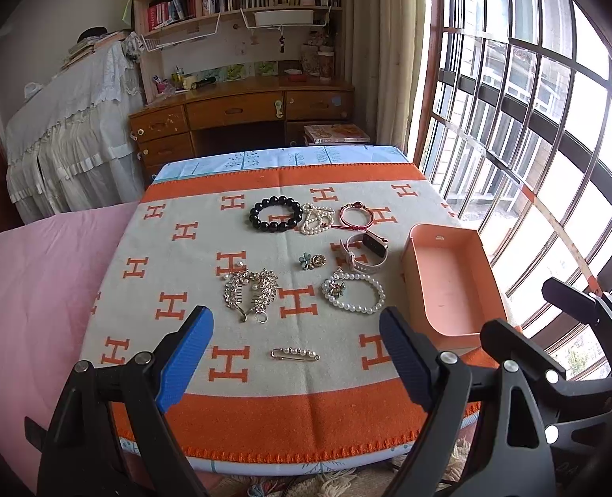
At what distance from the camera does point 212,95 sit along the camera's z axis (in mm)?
955

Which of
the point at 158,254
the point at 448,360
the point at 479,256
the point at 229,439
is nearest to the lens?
the point at 448,360

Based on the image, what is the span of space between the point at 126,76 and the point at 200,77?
53.8cm

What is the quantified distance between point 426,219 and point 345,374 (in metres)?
0.317

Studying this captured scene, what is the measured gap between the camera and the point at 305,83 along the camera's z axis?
1.035 m

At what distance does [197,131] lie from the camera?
107.7cm

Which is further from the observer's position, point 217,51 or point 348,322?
point 217,51

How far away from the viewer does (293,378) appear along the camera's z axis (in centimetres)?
24.0

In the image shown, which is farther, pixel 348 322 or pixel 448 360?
pixel 348 322

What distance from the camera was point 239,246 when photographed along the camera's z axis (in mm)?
371

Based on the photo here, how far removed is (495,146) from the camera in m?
0.537

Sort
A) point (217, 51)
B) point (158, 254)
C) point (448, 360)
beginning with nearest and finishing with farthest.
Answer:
point (448, 360) → point (158, 254) → point (217, 51)

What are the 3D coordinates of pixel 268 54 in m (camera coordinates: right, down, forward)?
(-0.236, -1.271, 1.205)

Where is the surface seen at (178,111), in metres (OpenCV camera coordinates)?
(-0.638, -0.688, 0.954)

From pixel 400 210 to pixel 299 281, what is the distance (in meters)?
0.244

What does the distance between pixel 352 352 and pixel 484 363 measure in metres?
0.190

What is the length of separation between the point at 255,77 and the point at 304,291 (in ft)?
5.087

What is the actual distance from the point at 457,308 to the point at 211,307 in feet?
1.113

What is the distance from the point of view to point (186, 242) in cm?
37.4

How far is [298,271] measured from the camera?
0.339 m

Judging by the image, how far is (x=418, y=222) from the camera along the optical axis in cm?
41.0

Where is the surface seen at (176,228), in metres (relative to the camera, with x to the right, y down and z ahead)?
(-0.237, -0.036, 0.400)

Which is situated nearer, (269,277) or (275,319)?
(275,319)
